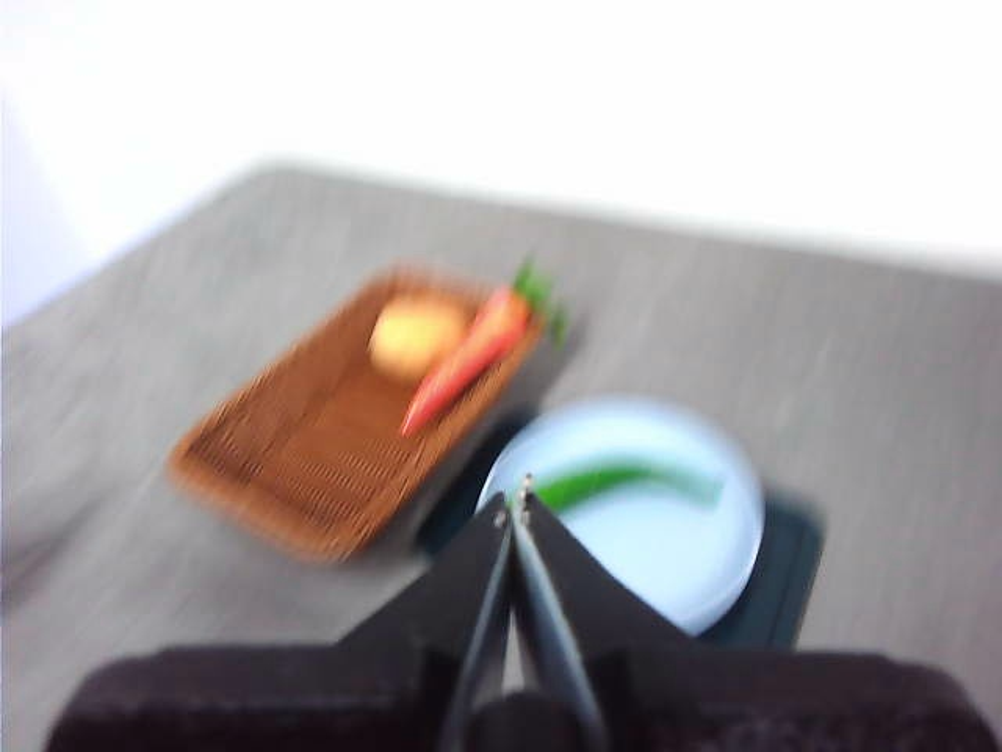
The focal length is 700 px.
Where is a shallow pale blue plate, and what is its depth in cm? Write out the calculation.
Position in the image: (683, 552)
Endpoints: (530, 426), (753, 562)
Size in the image = sqrt((753 - 530)**2 + (562 - 426)**2) = 261 px
Real size ~ 19.0 cm
Depth = focal length * real size / size in the image = 700 * 19.0 / 261 = 51.0 cm
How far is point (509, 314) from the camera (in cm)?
59.4
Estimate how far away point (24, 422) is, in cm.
68.2
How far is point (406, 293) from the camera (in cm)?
65.5
